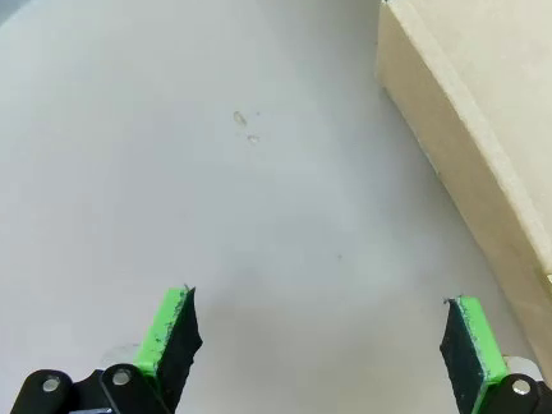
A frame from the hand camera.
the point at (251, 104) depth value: 25.2 cm
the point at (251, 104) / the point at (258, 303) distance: 10.9 cm
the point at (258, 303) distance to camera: 24.5 cm
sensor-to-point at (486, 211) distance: 16.8 cm
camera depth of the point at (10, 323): 27.3 cm
